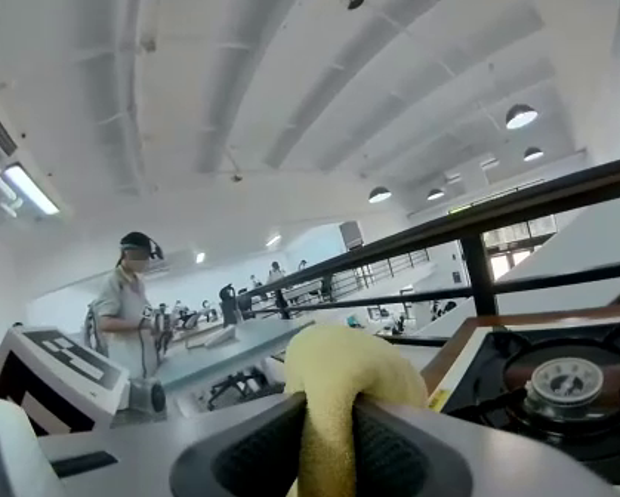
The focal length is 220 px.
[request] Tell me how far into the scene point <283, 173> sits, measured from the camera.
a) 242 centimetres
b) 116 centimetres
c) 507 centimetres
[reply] c
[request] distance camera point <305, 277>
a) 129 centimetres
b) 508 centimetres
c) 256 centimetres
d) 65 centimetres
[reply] a
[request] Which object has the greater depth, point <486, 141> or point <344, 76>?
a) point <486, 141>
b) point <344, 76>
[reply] a
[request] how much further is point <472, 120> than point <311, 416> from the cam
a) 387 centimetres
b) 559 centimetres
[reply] a
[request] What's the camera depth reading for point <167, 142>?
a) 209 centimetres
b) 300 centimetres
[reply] b
